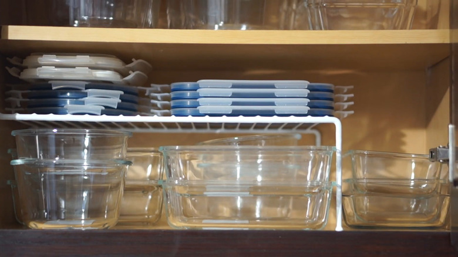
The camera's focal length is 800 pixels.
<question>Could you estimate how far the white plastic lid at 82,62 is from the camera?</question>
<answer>0.979 m</answer>
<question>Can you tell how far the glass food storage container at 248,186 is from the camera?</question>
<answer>0.953 m</answer>
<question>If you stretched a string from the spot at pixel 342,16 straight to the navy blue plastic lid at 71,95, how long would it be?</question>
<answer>0.358 m</answer>
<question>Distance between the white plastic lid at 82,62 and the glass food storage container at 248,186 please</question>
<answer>0.254 m</answer>
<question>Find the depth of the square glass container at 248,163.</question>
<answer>0.959 m</answer>
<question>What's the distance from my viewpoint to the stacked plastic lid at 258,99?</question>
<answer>0.985 m</answer>
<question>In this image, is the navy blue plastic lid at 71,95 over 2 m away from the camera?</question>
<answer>no</answer>
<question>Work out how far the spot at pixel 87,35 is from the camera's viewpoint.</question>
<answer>0.946 m</answer>
